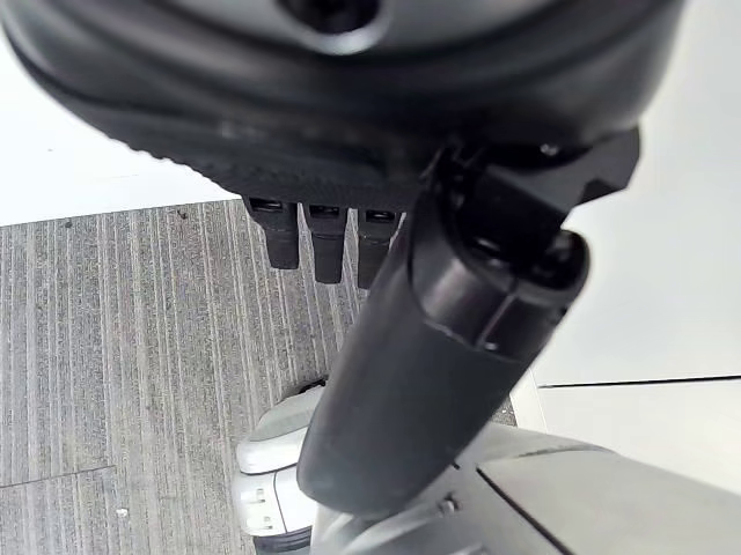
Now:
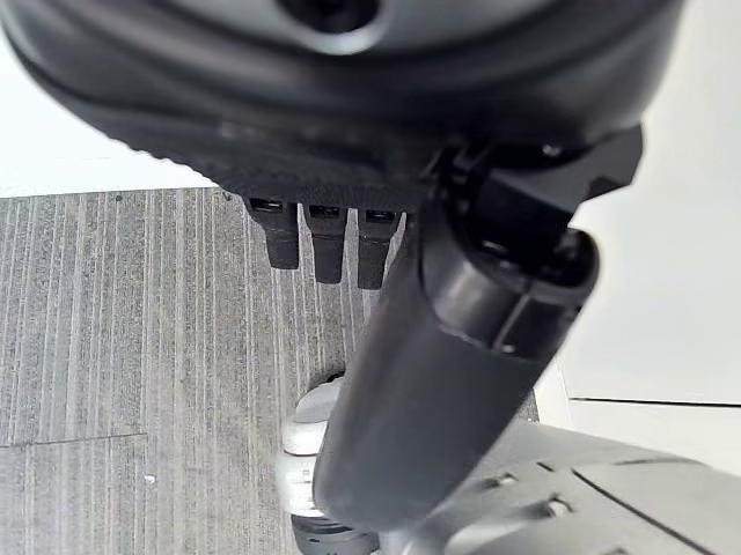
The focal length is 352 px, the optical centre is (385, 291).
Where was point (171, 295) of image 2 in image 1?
[131, 320]
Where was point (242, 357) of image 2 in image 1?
[210, 378]
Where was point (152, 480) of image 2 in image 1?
[124, 513]
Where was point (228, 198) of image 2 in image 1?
[183, 216]
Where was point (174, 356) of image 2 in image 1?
[138, 383]
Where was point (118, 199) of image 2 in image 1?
[68, 226]
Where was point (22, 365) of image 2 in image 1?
out of view
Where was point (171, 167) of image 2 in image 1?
[121, 188]
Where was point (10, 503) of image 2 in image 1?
out of view
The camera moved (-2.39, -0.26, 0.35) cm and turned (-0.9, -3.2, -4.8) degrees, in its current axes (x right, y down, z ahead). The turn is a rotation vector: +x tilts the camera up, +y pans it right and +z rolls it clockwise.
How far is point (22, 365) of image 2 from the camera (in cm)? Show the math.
Same point in image 1: out of view, so can't triangulate
Estimated depth ≈ 56.6 cm
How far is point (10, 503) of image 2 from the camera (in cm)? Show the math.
Same point in image 1: out of view, so can't triangulate
Estimated depth ≈ 52.3 cm
